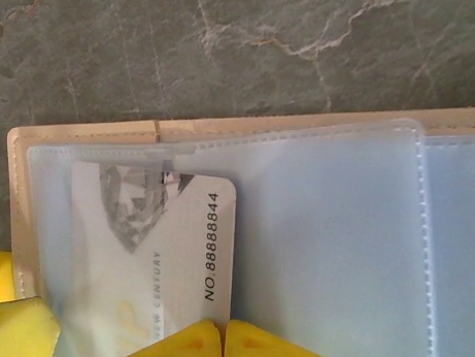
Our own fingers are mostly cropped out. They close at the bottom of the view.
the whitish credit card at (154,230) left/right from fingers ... Left: 1.8 cm
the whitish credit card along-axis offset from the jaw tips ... 1.6 cm
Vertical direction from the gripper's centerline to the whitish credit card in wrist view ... Up
